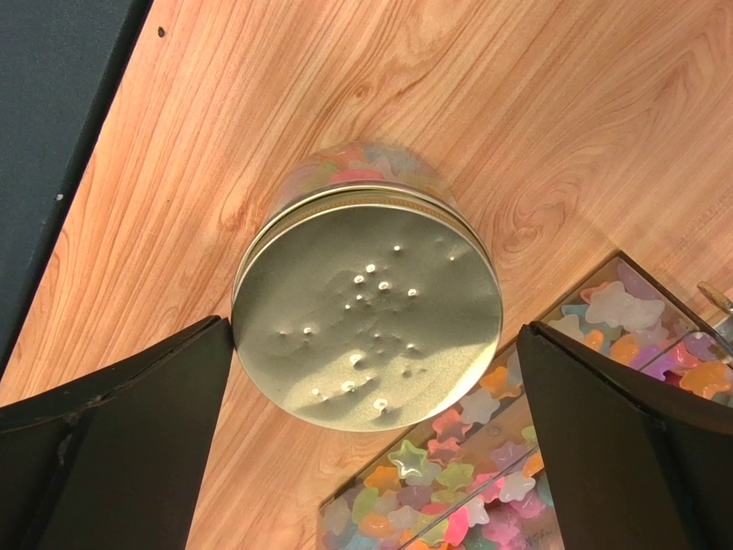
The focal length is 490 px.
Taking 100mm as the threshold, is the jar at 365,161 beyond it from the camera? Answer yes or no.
Yes.
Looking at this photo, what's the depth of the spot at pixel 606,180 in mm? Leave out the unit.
203
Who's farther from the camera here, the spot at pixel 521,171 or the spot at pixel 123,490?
spot at pixel 521,171
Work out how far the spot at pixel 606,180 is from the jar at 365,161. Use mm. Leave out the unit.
108
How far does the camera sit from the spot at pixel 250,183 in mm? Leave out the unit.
196
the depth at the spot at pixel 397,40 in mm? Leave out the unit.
174
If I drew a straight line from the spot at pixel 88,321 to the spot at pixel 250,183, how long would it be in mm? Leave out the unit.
101
